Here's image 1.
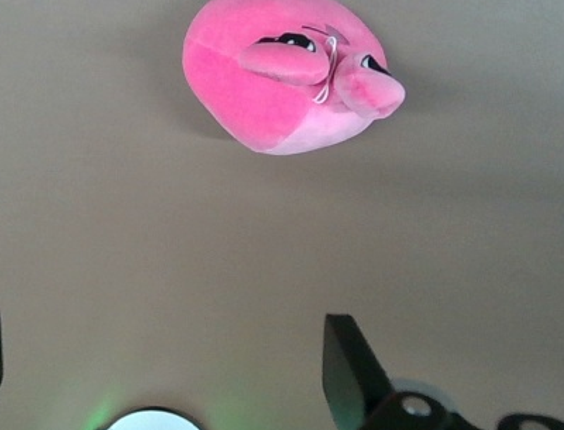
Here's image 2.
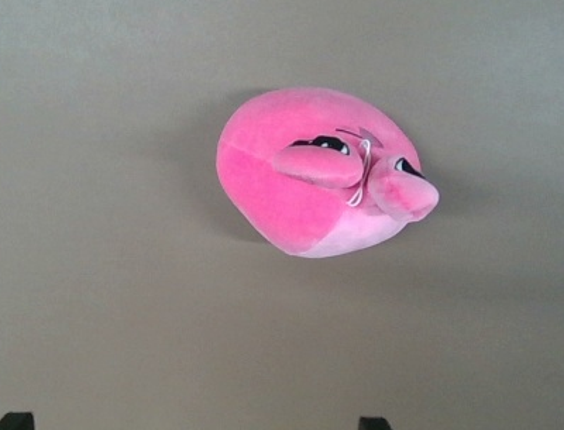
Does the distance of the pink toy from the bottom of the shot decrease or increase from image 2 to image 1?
increase
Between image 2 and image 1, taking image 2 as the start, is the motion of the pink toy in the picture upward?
yes
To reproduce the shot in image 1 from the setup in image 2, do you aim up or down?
down
